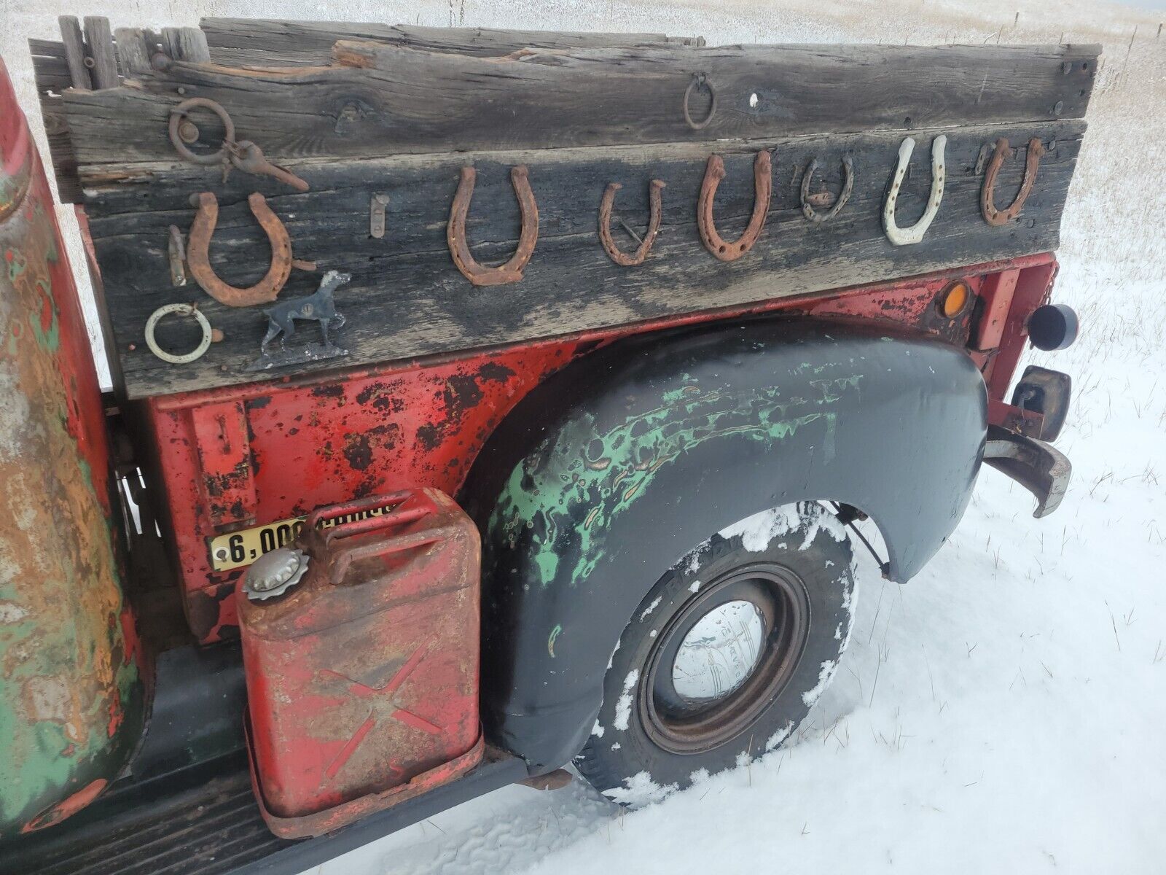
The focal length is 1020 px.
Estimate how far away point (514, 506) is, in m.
1.607
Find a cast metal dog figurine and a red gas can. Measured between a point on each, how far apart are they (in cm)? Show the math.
Cast metal dog figurine: at (304, 313), depth ~ 135.7 cm
Red gas can: at (361, 659), depth ~ 144.4 cm
Difference across the image ~ 48.4 cm
Depth difference = 144.4 - 135.7 = 8.7 cm
Distance = sqrt(difference across the image**2 + depth difference**2) = sqrt(48.4**2 + 8.7**2) = 49.2 cm
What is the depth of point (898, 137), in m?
1.767
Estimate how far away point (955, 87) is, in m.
1.796
